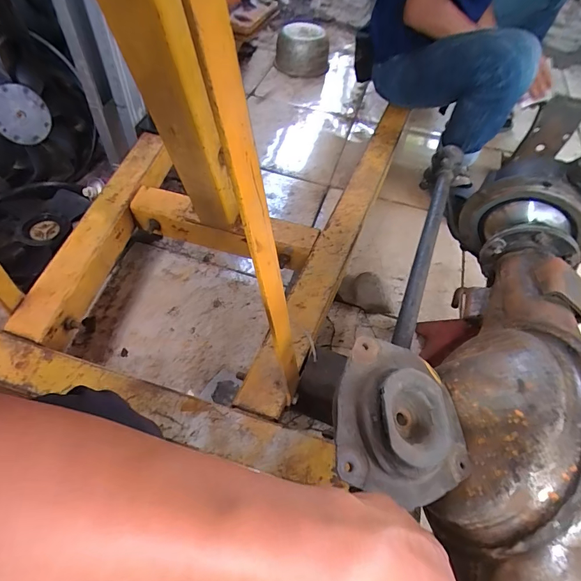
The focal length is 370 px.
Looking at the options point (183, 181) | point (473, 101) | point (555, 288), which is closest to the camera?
point (555, 288)

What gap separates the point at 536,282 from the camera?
0.48 meters

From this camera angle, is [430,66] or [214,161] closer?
[214,161]

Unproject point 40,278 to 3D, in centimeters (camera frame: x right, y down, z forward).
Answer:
(-43.7, -2.2, 65.1)

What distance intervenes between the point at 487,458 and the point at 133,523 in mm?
301

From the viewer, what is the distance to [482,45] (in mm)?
737

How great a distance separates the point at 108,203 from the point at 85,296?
0.701 feet

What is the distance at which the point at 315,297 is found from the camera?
0.67m

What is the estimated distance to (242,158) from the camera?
0.889 ft

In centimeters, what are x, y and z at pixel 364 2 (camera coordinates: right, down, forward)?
(36.5, -142.7, 186.8)

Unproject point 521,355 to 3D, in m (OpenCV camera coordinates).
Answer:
(0.220, 0.062, 0.356)

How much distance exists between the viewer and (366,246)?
95.4 cm

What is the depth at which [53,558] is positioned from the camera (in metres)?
0.16

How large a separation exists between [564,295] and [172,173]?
0.93 metres

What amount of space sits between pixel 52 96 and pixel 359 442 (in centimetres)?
114.2

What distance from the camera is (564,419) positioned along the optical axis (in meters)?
0.31

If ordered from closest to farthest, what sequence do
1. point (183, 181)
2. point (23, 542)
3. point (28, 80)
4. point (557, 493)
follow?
point (23, 542)
point (557, 493)
point (183, 181)
point (28, 80)

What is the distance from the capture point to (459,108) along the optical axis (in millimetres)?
825

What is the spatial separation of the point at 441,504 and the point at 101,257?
663 mm

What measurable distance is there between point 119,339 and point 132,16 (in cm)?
57.6

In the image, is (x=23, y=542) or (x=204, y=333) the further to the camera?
(x=204, y=333)

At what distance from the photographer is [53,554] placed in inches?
6.22

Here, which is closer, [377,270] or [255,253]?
[255,253]
